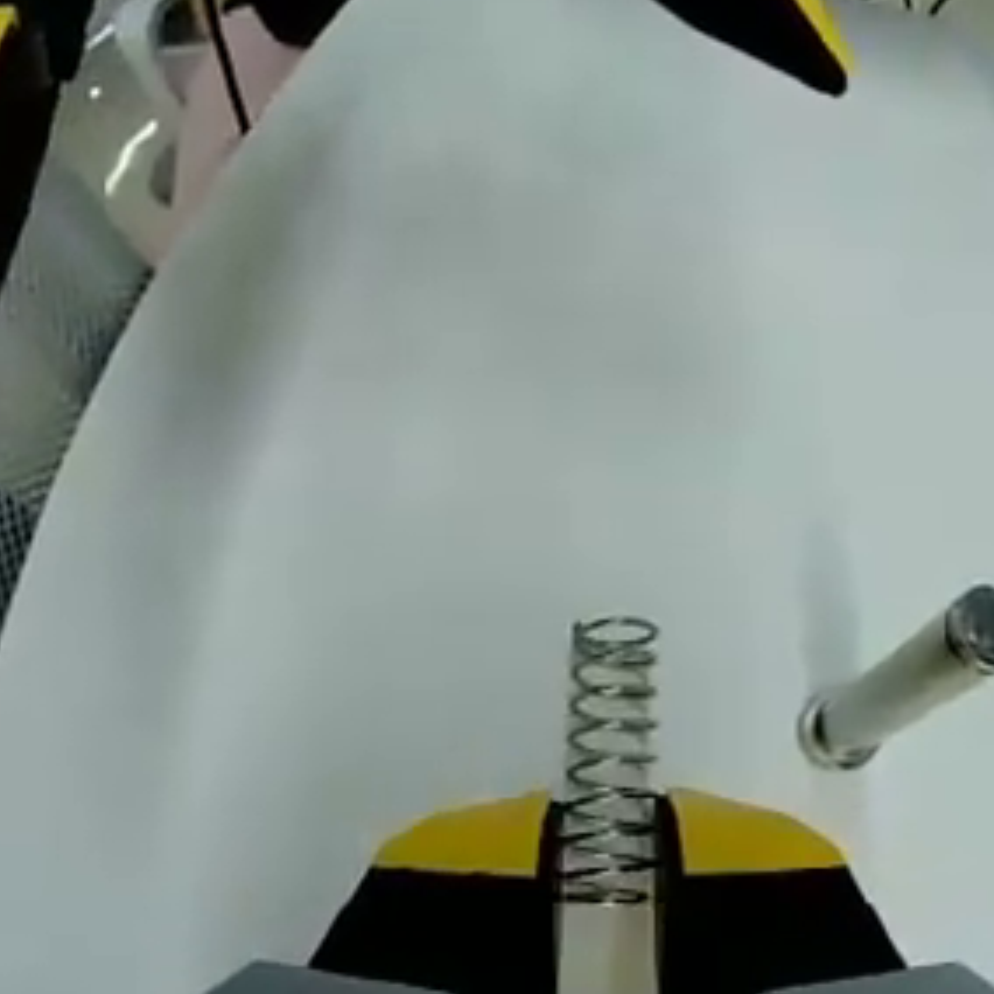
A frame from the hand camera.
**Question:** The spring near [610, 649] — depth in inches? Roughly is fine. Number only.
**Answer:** 6

